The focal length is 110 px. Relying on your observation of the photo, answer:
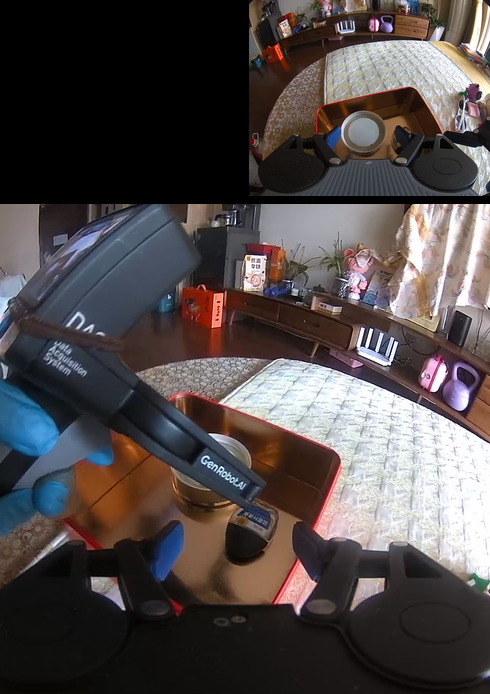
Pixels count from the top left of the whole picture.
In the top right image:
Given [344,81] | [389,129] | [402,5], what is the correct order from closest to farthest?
[389,129], [344,81], [402,5]

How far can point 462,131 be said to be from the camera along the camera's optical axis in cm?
18.7

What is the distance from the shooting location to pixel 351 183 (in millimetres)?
43

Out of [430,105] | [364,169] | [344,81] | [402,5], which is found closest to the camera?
[364,169]

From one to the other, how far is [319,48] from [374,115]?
66.85 inches

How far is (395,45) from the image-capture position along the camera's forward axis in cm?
42.9

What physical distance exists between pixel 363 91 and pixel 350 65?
0.374 ft

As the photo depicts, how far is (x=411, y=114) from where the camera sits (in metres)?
0.221

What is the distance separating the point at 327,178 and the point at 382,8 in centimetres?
192.2

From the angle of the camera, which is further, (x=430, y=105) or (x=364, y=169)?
(x=430, y=105)

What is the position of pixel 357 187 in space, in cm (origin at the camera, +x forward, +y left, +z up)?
(4.1, 0.5, -4.0)

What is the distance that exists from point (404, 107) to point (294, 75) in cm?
138.6

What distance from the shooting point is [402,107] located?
230 mm

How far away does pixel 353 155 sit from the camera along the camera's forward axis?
0.598 feet

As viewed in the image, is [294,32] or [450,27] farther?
[294,32]

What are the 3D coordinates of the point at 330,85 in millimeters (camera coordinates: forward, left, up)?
(291, 102, 39)

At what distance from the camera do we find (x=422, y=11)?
46.03 inches

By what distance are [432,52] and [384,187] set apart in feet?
1.721

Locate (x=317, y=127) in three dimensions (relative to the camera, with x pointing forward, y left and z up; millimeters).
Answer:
(155, 77, -40)

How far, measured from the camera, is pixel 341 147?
193mm

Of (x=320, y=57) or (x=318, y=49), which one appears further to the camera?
(x=318, y=49)

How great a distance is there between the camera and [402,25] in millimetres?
1223

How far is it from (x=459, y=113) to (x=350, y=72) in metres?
0.326
